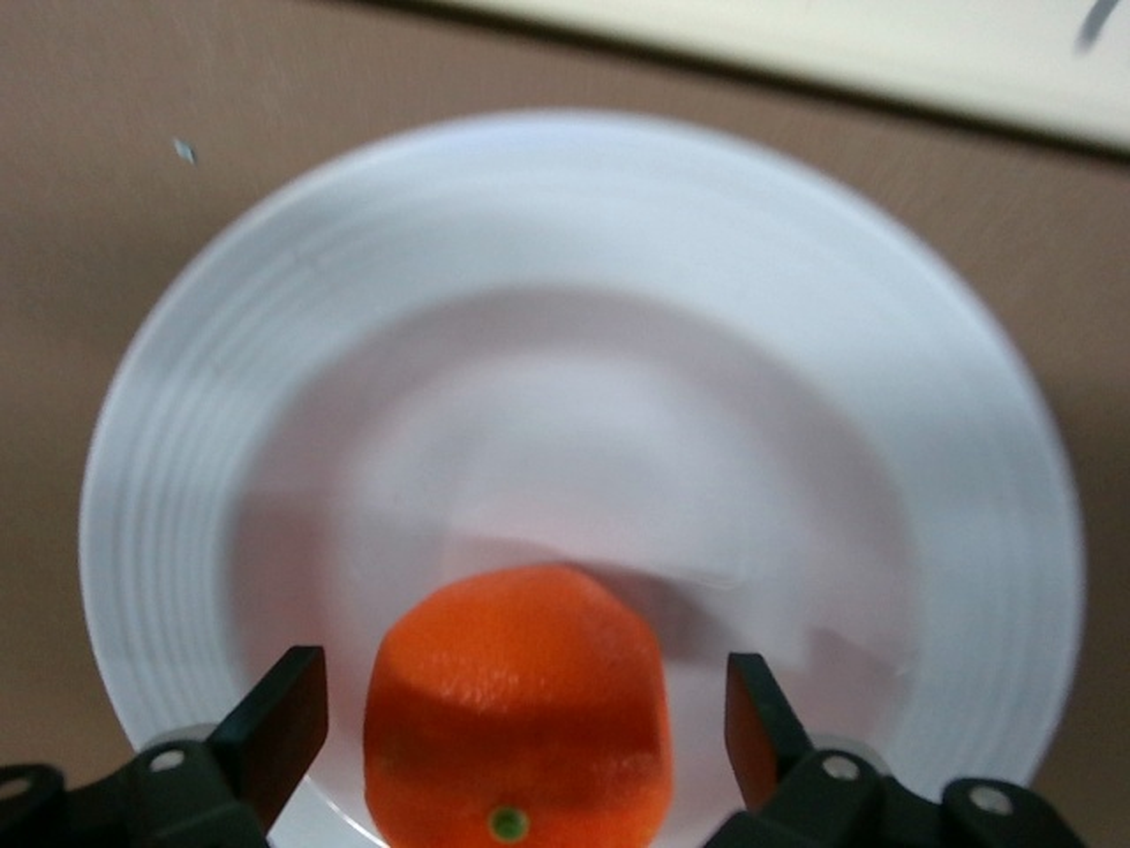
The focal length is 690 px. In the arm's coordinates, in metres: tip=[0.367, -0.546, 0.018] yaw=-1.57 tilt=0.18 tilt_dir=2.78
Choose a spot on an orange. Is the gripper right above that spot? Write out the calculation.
Orange: pixel (516, 709)
Spot straight below the gripper: (527, 690)
Error right in the image ~ 0.001 m
Error up in the image ~ 0.015 m, after correcting for the viewing angle (in raw pixels, the point is below the landing spot)
Image right, in the arm's axes = (cos(yaw), sin(yaw)) = (cos(-1.57), sin(-1.57)) = (0.001, -1.000)
Image up, in the arm's axes = (-sin(yaw), cos(yaw)) = (1.000, 0.001)
Move = error right * image right + error up * image up = 0.001 * (0.001, -1.000) + 0.015 * (1.000, 0.001) = (0.015, -0.001) m
Goal = tip + move = (0.367, -0.546) + (0.015, -0.001) = (0.382, -0.547) m
Distance to move = sqrt(0.015**2 + (-0.001)**2) = 0.015 m
Lined up (within 0.02 m)? 0.015 < 0.02, so yes
